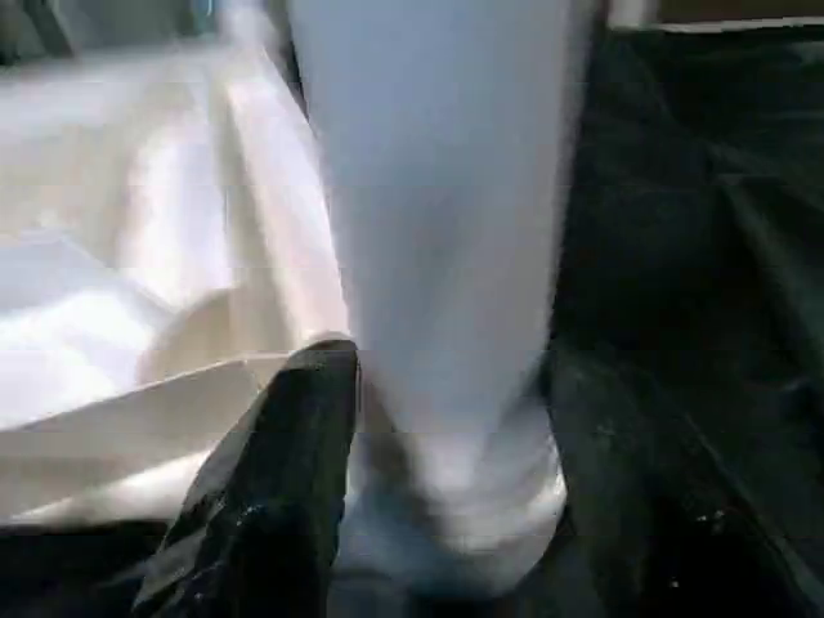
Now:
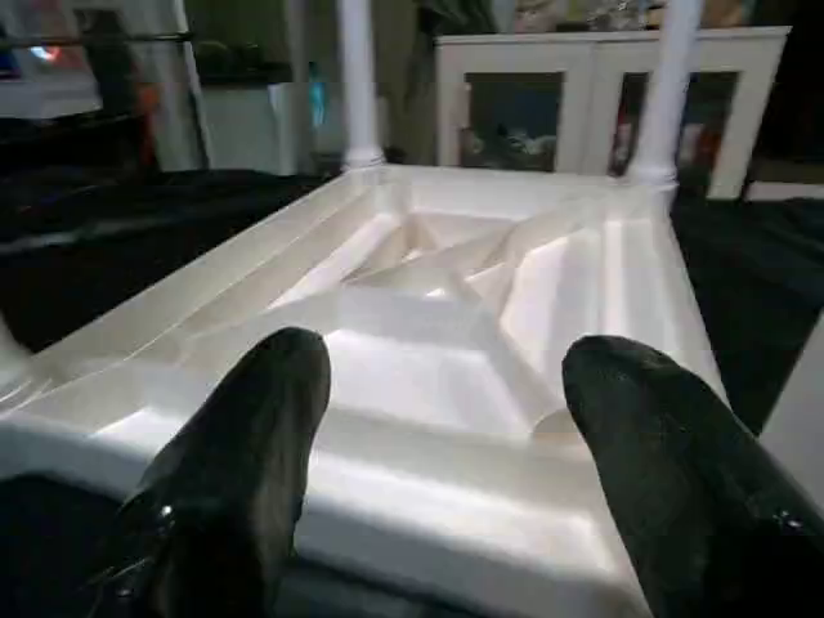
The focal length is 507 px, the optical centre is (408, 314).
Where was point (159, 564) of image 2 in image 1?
on the gripper
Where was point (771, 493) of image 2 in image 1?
on the gripper
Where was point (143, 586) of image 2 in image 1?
on the gripper
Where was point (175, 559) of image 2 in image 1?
on the gripper
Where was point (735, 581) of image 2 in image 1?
on the gripper
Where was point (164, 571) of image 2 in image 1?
on the gripper
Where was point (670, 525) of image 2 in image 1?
on the gripper
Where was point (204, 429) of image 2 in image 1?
on the gripper
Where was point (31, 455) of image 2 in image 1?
out of view
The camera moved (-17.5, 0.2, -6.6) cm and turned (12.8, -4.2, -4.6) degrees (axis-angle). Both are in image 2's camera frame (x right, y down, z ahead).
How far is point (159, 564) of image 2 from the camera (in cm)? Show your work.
Match in image 1: it moves with the camera, so can't triangulate
Depth: about 5.6 cm
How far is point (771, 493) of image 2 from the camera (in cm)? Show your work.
Match in image 1: it moves with the camera, so can't triangulate
Depth: about 6.2 cm
